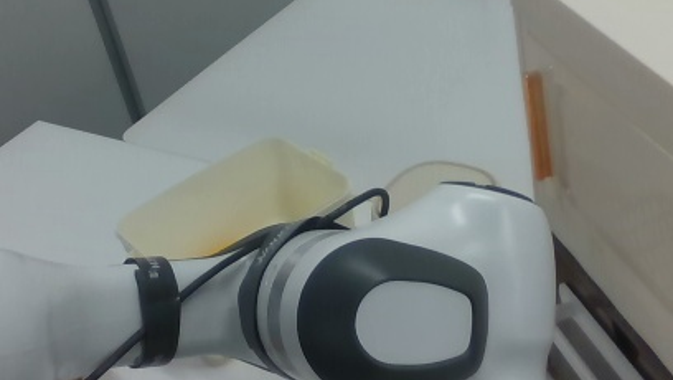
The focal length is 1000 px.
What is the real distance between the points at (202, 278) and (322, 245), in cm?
10.1
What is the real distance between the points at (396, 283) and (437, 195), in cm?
8.0
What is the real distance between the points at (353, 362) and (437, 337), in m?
0.049
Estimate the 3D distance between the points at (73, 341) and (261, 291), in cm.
11.1
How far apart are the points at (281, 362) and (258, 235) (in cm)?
10.9
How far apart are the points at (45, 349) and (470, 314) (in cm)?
22.7
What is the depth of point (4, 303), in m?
0.470
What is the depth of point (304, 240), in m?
0.591
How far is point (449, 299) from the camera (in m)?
0.543
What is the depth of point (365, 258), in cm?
54.0
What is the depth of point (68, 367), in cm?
54.8
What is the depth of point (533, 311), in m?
0.579
